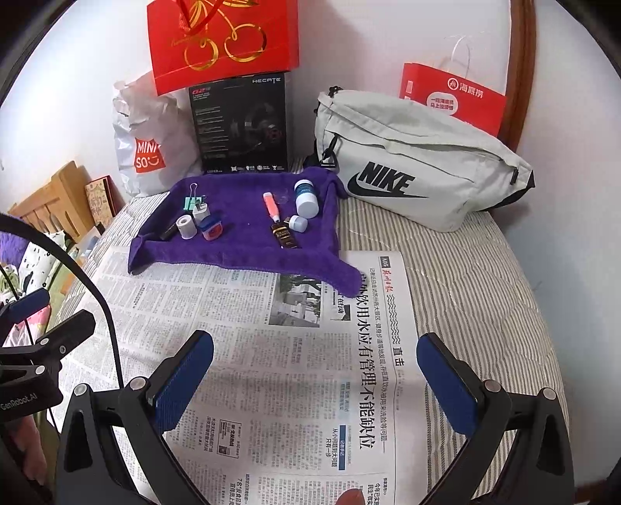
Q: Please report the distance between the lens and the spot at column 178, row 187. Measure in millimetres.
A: 430
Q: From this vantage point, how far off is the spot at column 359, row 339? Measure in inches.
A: 10.1
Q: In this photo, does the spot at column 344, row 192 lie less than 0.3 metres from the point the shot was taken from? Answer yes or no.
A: No.
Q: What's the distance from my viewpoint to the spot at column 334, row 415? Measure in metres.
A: 0.201
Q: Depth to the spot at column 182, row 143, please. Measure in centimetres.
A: 42.2
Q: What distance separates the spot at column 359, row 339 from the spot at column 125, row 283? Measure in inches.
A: 14.8
